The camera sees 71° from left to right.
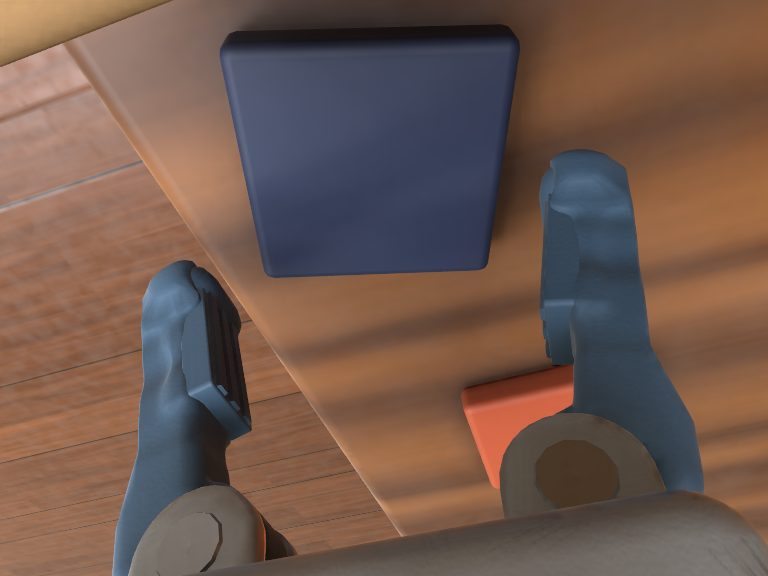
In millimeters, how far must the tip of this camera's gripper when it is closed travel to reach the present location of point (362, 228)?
15

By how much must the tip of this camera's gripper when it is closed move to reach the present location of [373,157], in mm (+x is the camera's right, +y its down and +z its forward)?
(-1, -20, 1)

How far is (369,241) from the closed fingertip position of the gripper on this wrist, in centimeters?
1.7

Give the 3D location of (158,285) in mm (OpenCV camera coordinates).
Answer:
(-48, -1, 115)

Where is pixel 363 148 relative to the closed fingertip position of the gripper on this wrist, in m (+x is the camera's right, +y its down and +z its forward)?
(-0.003, -0.022, -0.001)

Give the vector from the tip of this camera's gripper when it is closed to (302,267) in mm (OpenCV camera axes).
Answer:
(-20, 4, 21)

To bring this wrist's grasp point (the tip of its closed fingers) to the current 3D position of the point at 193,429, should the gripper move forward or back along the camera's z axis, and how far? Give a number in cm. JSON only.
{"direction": "back", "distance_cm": 3.2}

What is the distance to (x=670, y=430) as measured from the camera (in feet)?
0.213

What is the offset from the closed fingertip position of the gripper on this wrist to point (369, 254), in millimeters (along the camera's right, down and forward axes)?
(-2, 1, 19)

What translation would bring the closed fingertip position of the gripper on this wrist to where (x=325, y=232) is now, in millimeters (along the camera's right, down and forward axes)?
(-13, -4, 14)

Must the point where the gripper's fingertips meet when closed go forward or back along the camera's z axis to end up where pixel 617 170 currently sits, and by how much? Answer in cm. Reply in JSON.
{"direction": "back", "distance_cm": 2.2}

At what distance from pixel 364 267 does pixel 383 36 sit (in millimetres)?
58

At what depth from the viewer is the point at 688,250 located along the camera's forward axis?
0.161 m

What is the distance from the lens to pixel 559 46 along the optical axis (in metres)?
0.120

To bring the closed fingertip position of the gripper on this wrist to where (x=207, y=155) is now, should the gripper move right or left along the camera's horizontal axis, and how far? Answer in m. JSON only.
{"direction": "left", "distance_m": 0.042}

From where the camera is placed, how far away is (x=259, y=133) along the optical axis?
118 mm

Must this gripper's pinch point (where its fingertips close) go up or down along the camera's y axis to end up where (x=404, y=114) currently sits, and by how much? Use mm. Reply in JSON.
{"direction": "up", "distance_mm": 28}

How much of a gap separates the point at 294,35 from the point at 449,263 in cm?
6.8

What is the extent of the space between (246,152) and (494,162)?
57mm

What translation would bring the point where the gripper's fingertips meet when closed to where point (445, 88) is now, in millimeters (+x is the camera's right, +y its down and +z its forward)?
(15, -32, -9)
